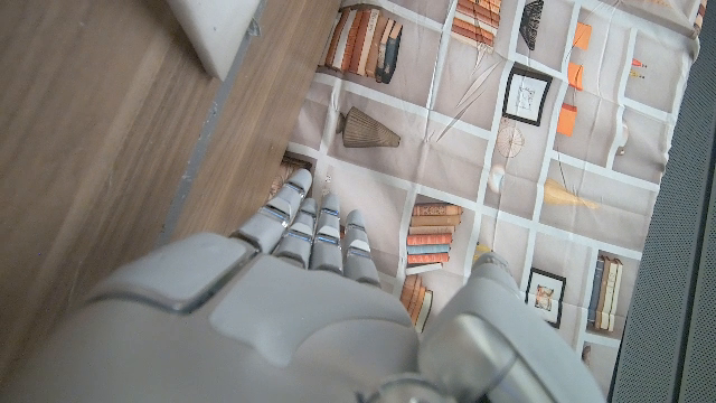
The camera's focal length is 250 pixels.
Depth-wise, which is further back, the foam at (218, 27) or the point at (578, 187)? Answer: The point at (578, 187) is further away.
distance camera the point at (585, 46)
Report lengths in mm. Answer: 597 mm or so.
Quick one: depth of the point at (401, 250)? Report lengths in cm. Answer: Roughly 53.3 cm.
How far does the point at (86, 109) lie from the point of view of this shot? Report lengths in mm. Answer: Maybe 130 mm.
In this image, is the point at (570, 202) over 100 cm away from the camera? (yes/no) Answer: no
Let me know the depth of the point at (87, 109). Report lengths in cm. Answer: That's 13.1 cm.
